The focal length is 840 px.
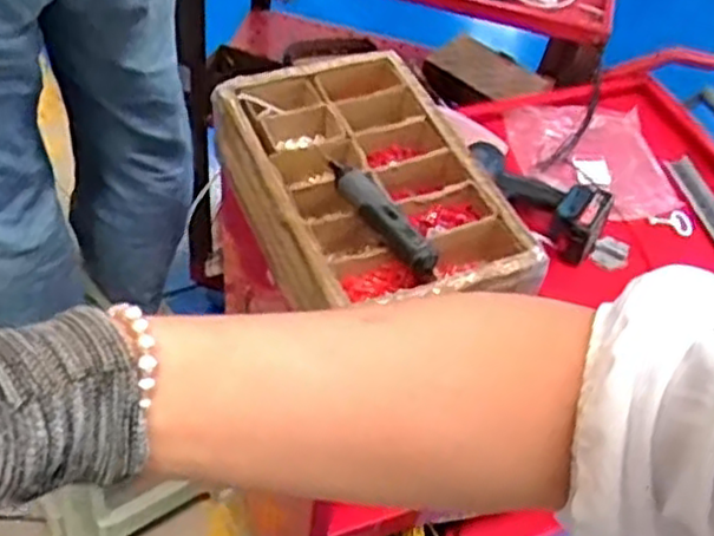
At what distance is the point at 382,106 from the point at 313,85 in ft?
0.327

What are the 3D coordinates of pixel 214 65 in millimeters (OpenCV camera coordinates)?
(-264, -374, 1549)

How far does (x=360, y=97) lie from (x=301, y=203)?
0.650 ft

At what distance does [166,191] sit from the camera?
3.958 ft

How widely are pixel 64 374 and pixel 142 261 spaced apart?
108.6 cm

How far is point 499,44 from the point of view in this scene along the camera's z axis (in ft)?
5.511

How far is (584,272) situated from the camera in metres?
1.097

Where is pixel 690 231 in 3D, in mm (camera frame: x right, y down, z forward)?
(459, -49, 1165)

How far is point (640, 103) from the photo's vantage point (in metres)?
1.323

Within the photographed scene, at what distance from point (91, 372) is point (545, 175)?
104.7 cm

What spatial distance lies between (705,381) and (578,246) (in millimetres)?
830

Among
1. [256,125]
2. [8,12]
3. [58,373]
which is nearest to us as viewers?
[58,373]

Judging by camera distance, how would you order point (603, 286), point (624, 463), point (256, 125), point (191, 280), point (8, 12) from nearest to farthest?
point (624, 463)
point (8, 12)
point (256, 125)
point (603, 286)
point (191, 280)

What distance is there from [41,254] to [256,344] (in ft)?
3.017

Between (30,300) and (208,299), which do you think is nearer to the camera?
(30,300)

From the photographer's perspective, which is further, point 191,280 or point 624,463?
point 191,280

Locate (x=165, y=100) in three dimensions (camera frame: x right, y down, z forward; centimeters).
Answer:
(-24.5, -21.3, 106.8)

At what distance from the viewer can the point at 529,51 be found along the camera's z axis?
5.571 ft

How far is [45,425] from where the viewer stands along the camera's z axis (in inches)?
8.93

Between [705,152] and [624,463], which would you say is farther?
[705,152]

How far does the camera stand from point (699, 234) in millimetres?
1165

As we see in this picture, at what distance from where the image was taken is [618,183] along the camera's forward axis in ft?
4.056

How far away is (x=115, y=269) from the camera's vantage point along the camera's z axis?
1.310 meters
